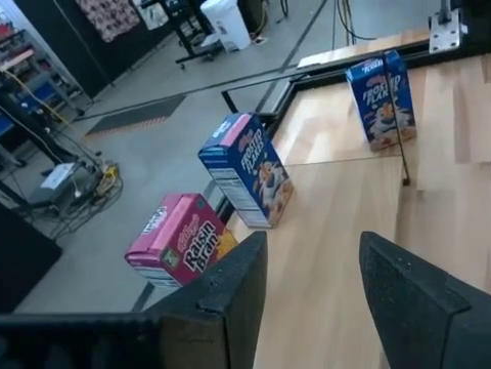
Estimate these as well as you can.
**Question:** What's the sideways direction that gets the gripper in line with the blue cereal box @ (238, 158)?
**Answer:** Left

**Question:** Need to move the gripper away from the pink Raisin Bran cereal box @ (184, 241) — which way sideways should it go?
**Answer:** Right

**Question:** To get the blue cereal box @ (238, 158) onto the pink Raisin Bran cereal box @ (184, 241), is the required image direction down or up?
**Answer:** Down

